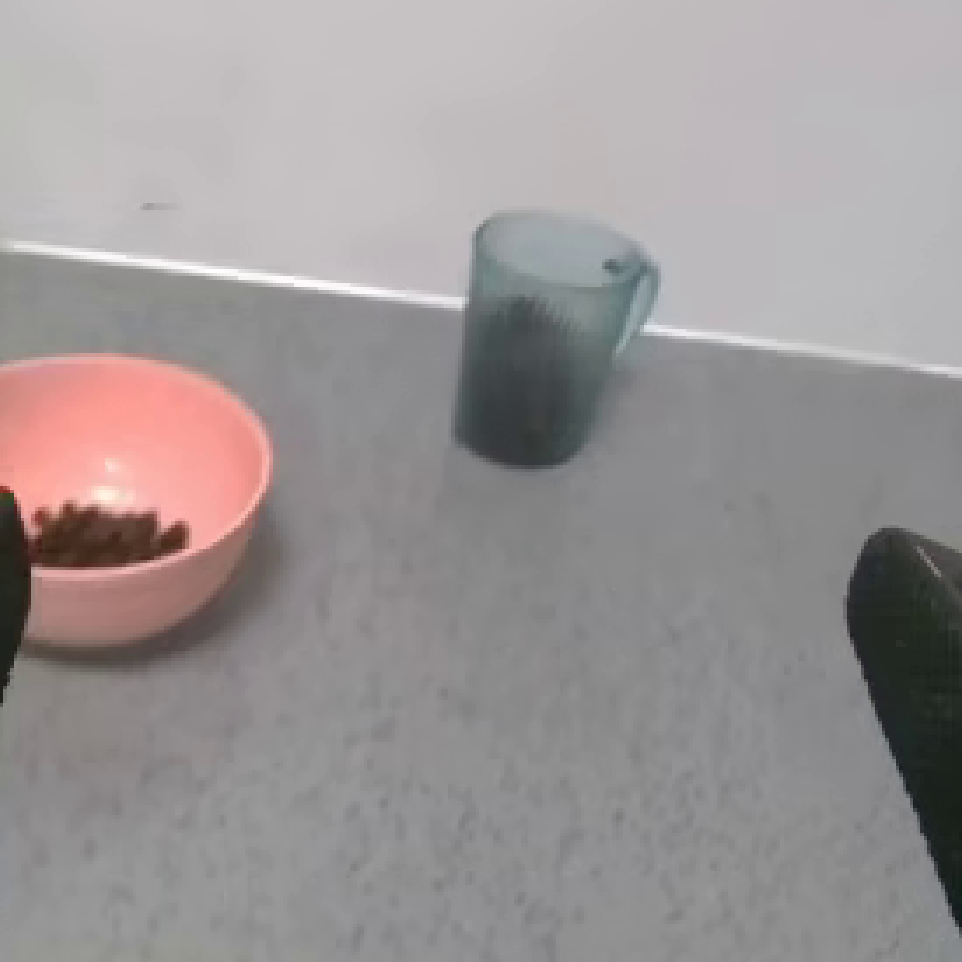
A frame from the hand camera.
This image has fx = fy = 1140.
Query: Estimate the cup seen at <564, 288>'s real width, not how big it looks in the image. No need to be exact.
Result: 8 cm
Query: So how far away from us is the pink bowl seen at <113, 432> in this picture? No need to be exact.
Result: 52 cm
